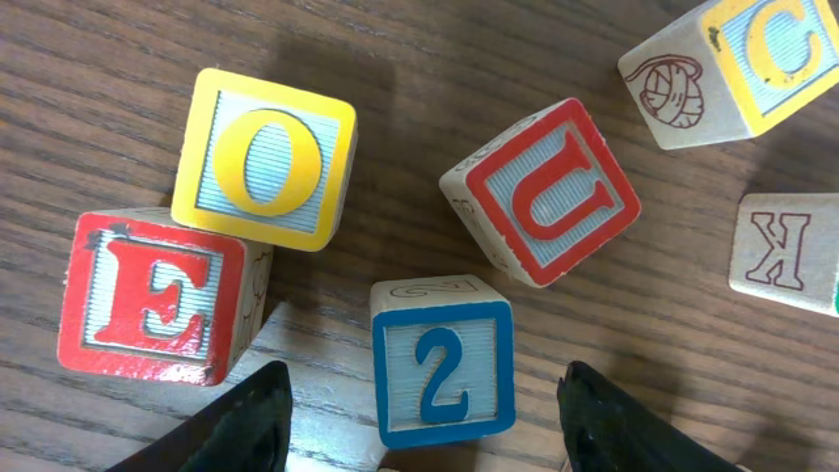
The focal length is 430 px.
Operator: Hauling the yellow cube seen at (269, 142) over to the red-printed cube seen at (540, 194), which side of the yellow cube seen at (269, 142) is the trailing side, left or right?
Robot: left
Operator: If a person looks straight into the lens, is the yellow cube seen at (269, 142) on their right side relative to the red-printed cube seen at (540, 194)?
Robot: yes
